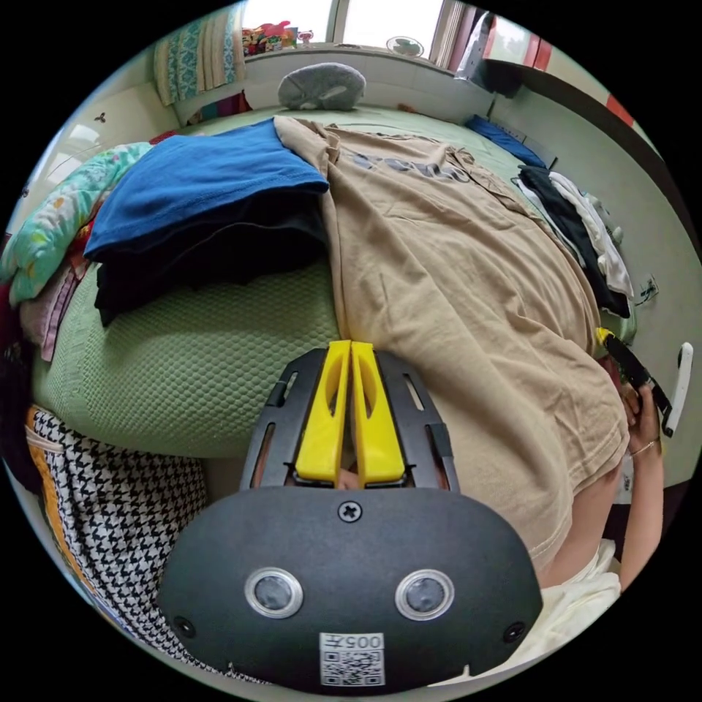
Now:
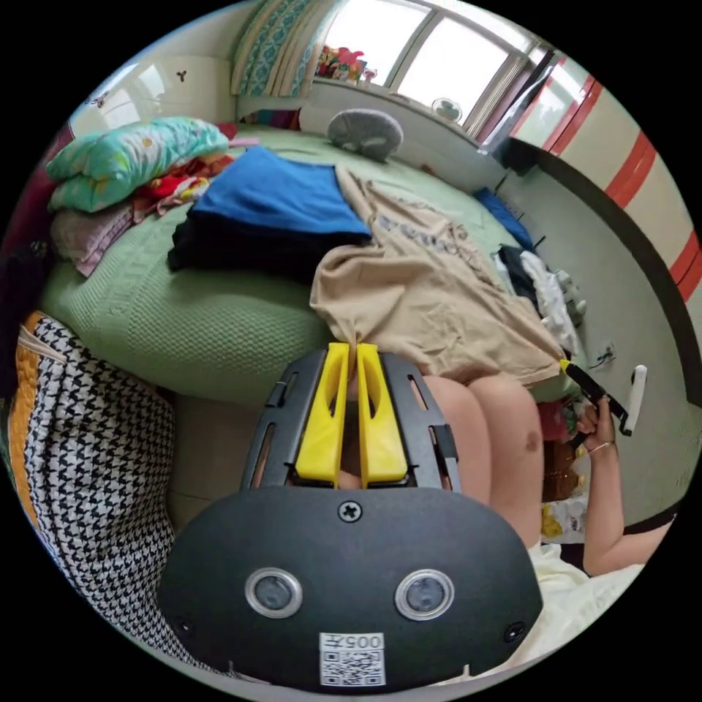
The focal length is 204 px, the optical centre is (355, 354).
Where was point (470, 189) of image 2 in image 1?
[460, 120]
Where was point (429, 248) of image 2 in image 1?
[434, 179]
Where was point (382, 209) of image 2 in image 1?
[355, 147]
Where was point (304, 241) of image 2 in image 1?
[219, 223]
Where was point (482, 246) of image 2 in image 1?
[497, 171]
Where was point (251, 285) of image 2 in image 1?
[177, 314]
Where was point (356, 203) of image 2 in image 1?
[299, 144]
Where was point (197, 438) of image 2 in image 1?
[224, 464]
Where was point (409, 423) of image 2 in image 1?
moved
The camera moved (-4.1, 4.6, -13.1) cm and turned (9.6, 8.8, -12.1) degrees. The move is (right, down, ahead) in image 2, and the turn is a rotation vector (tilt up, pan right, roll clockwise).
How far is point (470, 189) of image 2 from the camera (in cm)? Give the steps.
Match in image 1: (460, 120)
Lens distortion: too large to triangulate
Estimated depth ≈ 133.0 cm
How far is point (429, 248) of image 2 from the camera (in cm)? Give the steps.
Match in image 1: (434, 179)
Lens distortion: too large to triangulate
Estimated depth ≈ 46.1 cm
